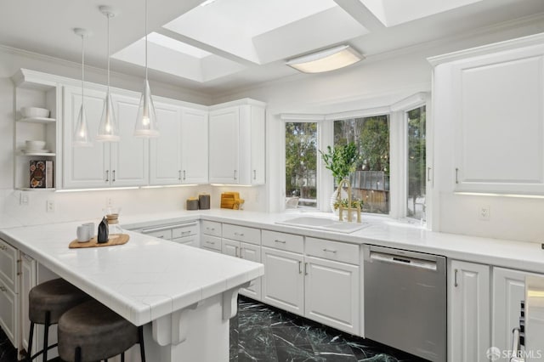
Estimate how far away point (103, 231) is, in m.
2.211
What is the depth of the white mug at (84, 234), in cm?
220.9
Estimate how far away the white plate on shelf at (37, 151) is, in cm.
280.5
